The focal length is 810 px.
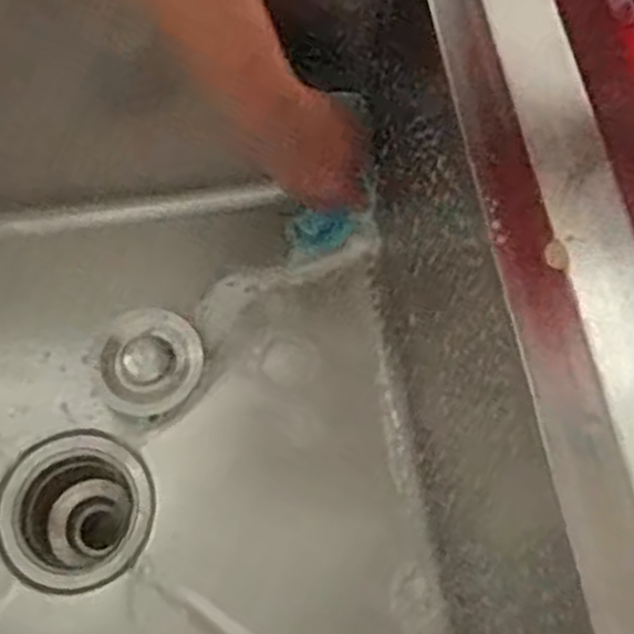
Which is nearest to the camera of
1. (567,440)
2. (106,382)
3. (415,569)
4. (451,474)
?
(567,440)

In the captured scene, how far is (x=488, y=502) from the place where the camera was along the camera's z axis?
0.41 metres

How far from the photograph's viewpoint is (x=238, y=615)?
551 mm

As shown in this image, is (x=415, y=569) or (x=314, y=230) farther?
(x=314, y=230)

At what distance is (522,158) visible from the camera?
0.36 metres

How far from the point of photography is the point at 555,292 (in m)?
0.33

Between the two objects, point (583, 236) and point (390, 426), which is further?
point (390, 426)

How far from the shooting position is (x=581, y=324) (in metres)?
0.32

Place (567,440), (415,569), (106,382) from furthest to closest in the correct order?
(106,382)
(415,569)
(567,440)

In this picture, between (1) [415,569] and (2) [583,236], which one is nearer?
(2) [583,236]

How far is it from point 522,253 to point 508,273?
1.1cm

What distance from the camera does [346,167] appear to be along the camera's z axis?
0.57 meters

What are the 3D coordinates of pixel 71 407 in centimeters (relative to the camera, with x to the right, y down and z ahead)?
(-19.0, 7.0, 61.1)

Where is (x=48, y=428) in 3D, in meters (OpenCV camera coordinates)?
(-0.208, 0.086, 0.610)

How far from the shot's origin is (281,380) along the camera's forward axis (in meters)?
0.61

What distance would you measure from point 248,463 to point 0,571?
0.625 feet

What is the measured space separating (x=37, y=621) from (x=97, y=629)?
0.04m

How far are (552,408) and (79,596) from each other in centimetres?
38.2

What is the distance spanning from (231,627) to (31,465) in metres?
0.19

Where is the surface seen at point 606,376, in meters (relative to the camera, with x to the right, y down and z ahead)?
(0.109, 0.023, 0.312)

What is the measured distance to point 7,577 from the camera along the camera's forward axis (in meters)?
0.55

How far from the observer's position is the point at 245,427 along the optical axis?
1.981 feet

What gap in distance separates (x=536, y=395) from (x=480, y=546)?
6.04 inches
